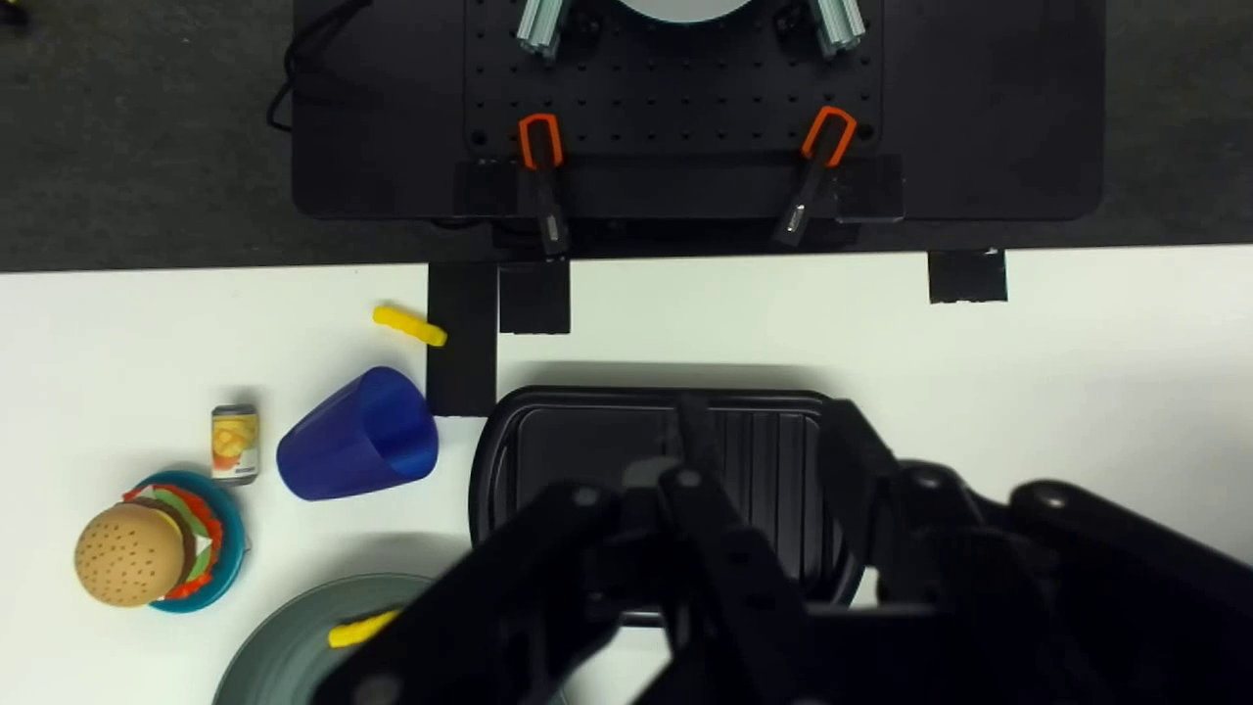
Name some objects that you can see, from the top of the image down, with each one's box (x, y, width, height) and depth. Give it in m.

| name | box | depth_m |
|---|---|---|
| orange and black clamp | [773, 107, 84, 140] | 0.499 |
| orange and black clamp | [519, 114, 51, 144] | 0.522 |
| yellow toy french fry | [373, 306, 74, 42] | 0.498 |
| blue plastic cup | [277, 366, 162, 134] | 0.484 |
| black tray | [469, 387, 393, 217] | 0.488 |
| small food can | [211, 404, 48, 81] | 0.500 |
| teal bowl | [135, 470, 111, 144] | 0.505 |
| toy hamburger | [75, 483, 148, 124] | 0.467 |
| gray plate | [213, 574, 217, 131] | 0.492 |

